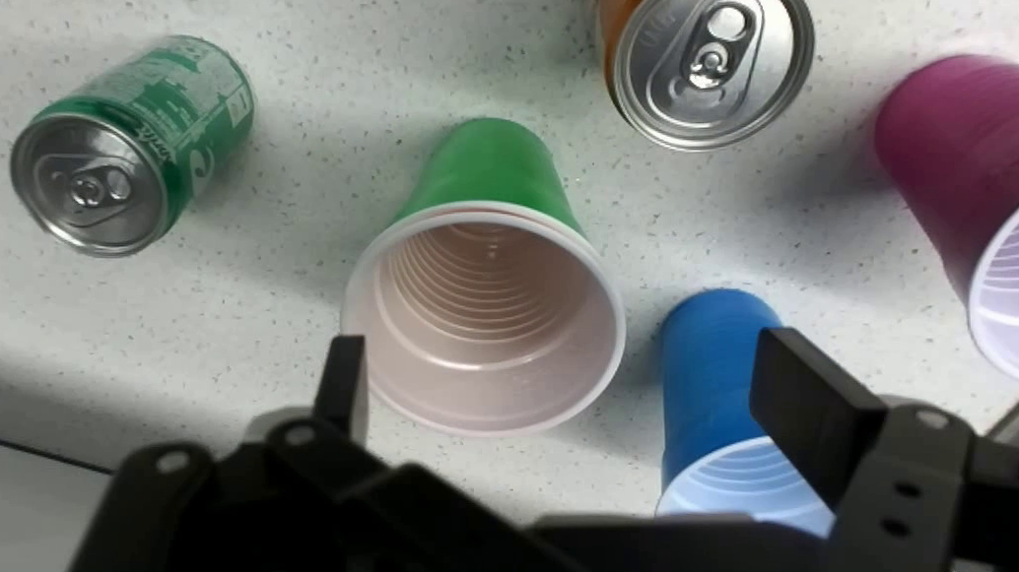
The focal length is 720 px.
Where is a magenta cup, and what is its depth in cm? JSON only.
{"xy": [961, 150], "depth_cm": 24.0}
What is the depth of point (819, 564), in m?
0.078
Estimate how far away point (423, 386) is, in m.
0.264
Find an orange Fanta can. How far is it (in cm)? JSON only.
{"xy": [710, 55], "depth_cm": 19.9}
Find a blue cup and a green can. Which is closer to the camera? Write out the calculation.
Blue cup: at (710, 367), depth ≈ 32.0 cm
Green can: at (133, 144), depth ≈ 24.2 cm
Comparison: 24.2 < 32.0
Closer to the camera: green can
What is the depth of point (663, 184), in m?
0.331
